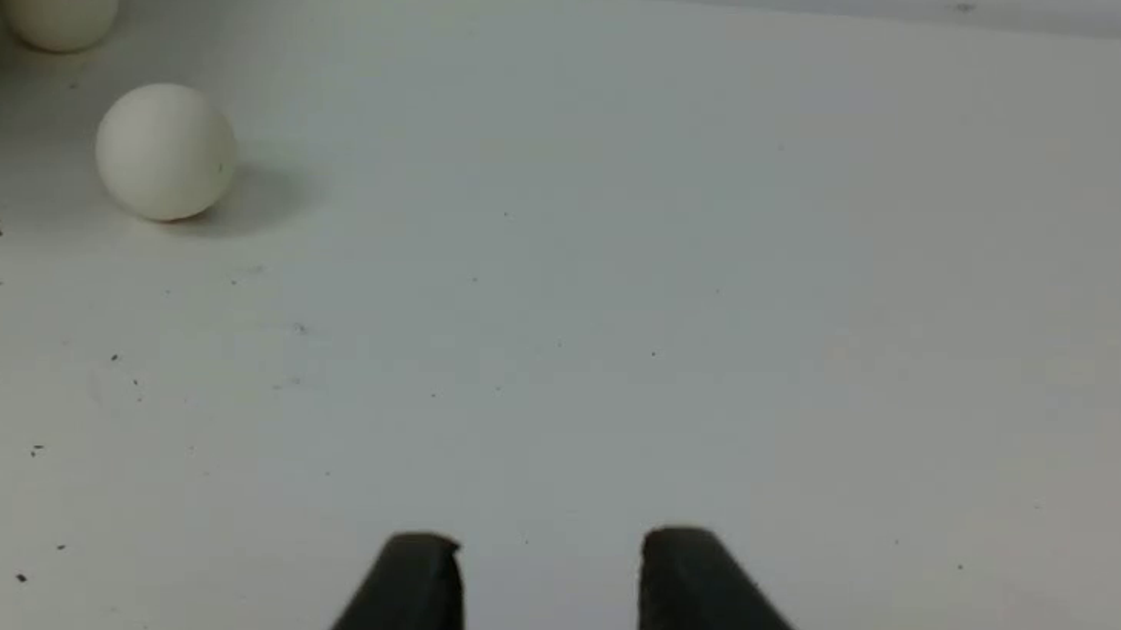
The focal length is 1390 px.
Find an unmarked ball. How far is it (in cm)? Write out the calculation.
Position in the image: (168, 159)
Opposite edges: (96, 152), (236, 152)
Size in pixels = 236 - 96 = 140 px
True size ≈ 4.0 cm
Depth = focal length · true size / size in pixels = 1390 · 4.0 / 140 = 39.7 cm
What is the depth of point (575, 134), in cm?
48.7
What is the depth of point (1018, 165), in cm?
49.1
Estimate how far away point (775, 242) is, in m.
0.443
